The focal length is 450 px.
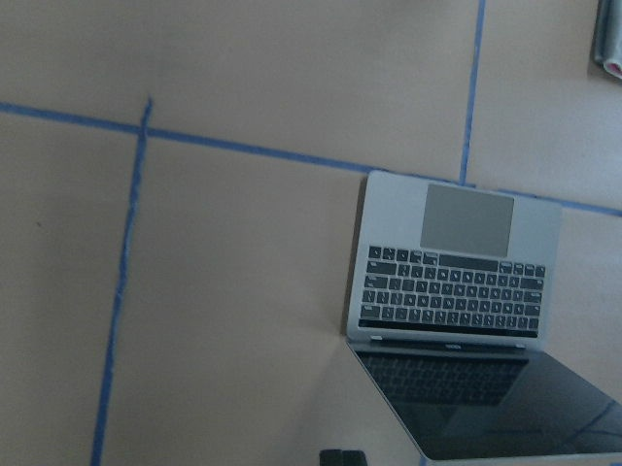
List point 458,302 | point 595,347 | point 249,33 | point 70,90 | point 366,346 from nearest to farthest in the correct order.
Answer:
point 70,90 → point 249,33 → point 366,346 → point 458,302 → point 595,347

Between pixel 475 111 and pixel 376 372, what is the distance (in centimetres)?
36.8

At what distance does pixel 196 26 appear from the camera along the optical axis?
0.50 m

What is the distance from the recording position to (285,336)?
0.54 metres

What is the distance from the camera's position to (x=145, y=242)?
1.592 feet

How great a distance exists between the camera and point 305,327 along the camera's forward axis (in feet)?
1.78

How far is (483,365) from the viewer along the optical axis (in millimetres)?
564

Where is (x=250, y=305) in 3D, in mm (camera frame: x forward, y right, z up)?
(522, -71, -81)

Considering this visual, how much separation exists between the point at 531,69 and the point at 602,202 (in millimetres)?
229

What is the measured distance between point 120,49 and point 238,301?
0.30 meters

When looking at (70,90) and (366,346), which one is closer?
(70,90)

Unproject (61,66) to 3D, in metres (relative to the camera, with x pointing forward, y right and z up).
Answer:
(0.457, -0.253, 0.172)

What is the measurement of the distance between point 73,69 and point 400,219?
400 millimetres

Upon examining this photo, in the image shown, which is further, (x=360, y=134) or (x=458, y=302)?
(x=458, y=302)

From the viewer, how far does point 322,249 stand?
0.55 meters

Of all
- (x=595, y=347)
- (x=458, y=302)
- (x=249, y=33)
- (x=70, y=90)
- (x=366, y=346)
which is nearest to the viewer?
(x=70, y=90)

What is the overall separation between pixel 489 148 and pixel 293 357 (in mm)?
382

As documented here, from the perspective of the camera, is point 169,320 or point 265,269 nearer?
point 169,320

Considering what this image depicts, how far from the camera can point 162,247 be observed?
19.31 inches

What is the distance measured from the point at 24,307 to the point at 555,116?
71.0 centimetres

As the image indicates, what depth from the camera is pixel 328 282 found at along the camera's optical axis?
55.0 cm

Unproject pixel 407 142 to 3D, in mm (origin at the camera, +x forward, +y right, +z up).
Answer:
(578, 123, 120)

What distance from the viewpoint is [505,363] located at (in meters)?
0.58
